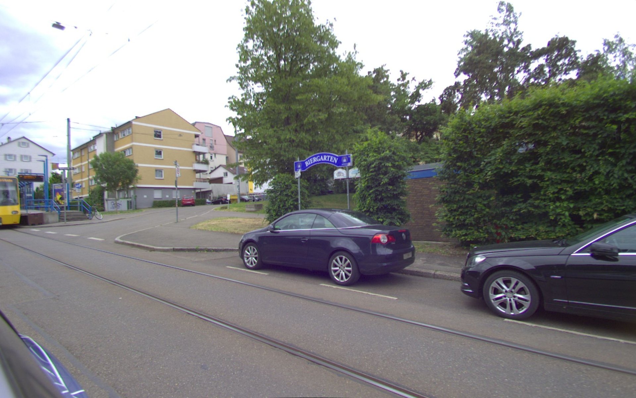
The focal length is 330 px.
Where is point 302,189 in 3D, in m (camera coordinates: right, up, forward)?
(-0.42, 0.31, 12.83)

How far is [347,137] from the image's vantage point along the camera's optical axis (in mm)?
16457

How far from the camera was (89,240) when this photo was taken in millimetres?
14386

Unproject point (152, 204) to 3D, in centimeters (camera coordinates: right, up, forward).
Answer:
(-2225, -83, 4585)

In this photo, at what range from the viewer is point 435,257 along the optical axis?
27.4ft

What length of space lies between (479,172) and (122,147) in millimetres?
49547

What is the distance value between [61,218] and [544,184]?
2978 centimetres

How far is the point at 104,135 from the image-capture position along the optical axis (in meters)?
47.2

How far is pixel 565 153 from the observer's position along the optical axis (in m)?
7.65

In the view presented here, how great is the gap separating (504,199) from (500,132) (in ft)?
5.94

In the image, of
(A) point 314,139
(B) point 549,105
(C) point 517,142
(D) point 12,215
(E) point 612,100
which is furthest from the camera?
(D) point 12,215

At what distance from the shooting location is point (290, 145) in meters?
13.4

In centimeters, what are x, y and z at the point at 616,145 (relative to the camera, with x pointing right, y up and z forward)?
(647, 107, 704)

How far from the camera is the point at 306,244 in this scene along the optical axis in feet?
21.6

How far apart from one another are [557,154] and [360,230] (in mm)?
5637

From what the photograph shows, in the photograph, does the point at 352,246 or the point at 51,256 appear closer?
the point at 352,246

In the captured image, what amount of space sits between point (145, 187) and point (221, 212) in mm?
19437

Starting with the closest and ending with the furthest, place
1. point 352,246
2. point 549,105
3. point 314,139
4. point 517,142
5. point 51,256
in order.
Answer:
1. point 352,246
2. point 549,105
3. point 517,142
4. point 51,256
5. point 314,139

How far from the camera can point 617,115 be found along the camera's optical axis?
21.2 ft

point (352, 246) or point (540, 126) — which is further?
point (540, 126)

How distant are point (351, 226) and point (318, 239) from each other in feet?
2.35

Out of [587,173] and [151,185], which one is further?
[151,185]

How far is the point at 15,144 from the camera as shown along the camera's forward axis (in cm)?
6582
